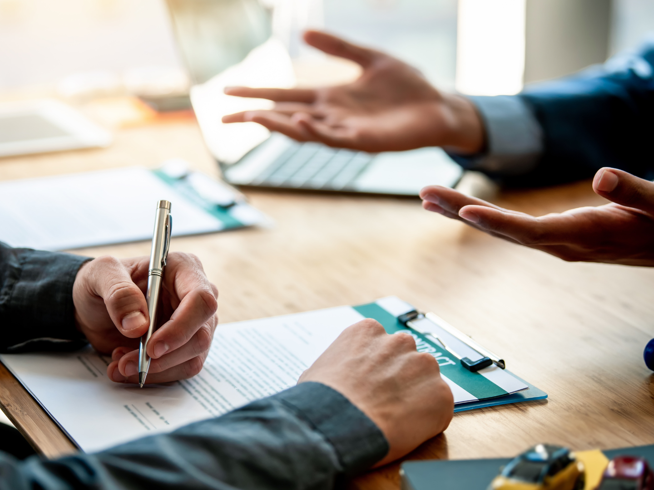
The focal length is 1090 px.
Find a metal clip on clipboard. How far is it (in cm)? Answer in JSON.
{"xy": [447, 336], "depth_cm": 72.8}
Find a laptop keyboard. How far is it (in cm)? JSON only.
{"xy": [313, 167], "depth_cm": 109.6}
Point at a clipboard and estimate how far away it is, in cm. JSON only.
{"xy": [453, 356], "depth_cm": 70.5}
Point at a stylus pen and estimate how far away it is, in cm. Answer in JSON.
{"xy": [155, 280], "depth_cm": 69.2}
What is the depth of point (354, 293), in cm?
81.5
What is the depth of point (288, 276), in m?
0.850
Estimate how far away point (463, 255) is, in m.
0.886
